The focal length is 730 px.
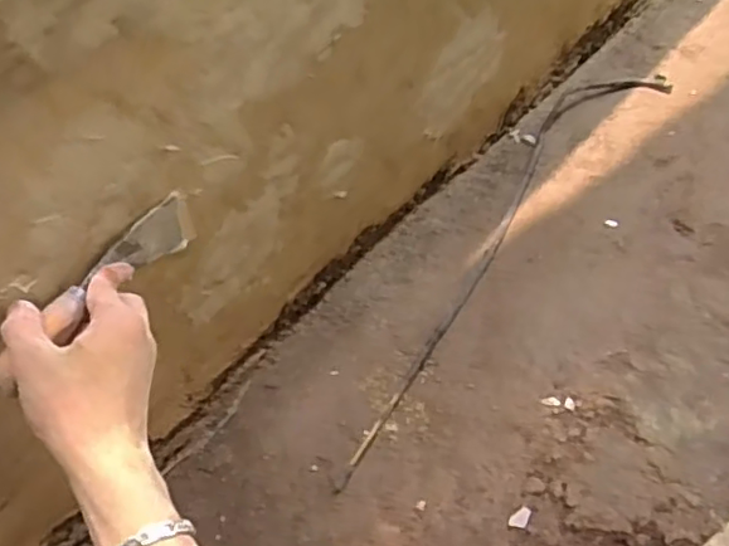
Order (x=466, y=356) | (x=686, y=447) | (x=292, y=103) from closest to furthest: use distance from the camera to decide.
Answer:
(x=292, y=103) → (x=686, y=447) → (x=466, y=356)

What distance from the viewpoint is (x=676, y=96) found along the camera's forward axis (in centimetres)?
94.2

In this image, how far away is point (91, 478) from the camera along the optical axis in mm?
369

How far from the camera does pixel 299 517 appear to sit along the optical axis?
649 millimetres

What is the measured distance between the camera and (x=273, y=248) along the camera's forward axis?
65.5cm

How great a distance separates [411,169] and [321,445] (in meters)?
0.303

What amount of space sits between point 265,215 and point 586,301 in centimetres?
35.7

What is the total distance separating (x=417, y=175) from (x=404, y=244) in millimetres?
77

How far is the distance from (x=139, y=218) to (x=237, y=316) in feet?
0.626

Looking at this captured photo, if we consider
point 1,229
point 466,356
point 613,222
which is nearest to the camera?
point 1,229

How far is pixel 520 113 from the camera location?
3.027 feet

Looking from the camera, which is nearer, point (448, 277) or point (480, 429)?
point (480, 429)

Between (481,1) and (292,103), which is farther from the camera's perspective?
(481,1)

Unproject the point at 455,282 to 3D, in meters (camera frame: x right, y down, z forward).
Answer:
(0.099, 0.012, 0.795)

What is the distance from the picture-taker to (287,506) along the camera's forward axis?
0.656m

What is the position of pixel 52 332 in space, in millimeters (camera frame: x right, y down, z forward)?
(-192, 38, 447)

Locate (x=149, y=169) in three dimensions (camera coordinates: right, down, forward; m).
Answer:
(-0.142, -0.067, 0.491)

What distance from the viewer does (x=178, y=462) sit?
27.24 inches

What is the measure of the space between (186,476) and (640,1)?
33.71 inches

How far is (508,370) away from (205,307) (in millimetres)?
305

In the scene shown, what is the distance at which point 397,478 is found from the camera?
66.0 cm

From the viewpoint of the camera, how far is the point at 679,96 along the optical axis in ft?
3.094

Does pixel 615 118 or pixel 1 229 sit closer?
pixel 1 229
